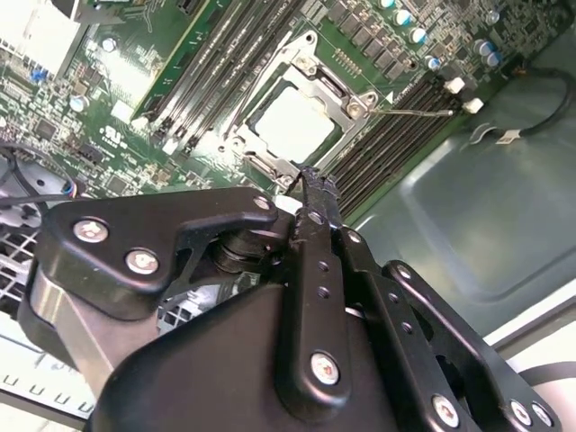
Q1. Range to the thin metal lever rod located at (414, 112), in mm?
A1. Roughly 240 mm.

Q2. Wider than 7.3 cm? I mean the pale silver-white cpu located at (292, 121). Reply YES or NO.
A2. NO

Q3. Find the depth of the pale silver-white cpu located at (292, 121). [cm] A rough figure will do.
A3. Maybe 24 cm.

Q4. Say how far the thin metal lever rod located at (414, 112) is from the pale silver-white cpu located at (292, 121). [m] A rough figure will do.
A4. ~0.08 m

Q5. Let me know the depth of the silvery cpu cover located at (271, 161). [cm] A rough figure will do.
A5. Estimated at 25 cm.

